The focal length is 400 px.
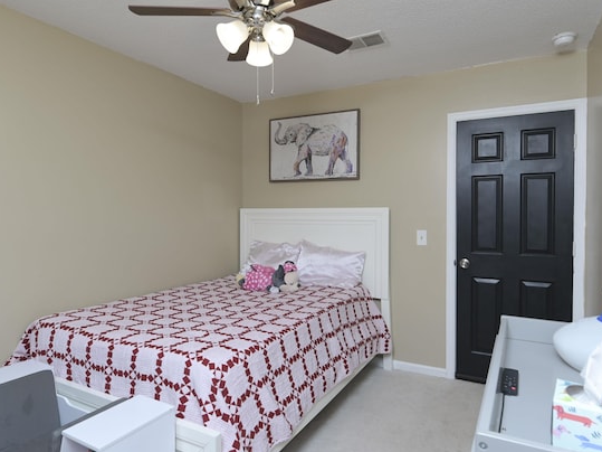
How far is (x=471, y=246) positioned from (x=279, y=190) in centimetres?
181

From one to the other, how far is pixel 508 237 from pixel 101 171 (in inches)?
116

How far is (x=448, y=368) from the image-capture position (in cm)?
312

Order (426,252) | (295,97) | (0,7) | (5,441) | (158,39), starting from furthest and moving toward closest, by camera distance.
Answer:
(295,97), (426,252), (158,39), (0,7), (5,441)

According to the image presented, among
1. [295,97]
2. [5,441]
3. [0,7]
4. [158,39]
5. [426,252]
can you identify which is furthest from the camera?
[295,97]

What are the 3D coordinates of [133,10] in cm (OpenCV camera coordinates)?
(-69, -89, 166)

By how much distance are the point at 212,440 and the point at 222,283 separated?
1.96m

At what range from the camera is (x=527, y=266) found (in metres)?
2.85

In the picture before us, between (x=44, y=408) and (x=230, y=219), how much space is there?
2.28 metres

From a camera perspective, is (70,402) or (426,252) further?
(426,252)

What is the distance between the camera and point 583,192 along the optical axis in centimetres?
266

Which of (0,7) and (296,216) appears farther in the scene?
(296,216)

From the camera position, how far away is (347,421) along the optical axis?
249cm

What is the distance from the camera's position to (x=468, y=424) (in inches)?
95.4

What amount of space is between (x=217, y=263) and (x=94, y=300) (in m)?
1.22

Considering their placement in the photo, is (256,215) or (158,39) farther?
(256,215)

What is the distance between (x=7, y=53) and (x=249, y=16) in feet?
4.94

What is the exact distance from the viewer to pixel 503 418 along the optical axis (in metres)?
0.95

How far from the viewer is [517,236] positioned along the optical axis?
9.47ft

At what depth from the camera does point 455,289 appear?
3094 mm

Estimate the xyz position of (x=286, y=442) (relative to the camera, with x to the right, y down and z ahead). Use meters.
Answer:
(-0.07, 1.04, 1.90)

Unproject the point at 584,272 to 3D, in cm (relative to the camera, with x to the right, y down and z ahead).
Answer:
(194, 32, 266)

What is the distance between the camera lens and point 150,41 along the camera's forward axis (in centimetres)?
263
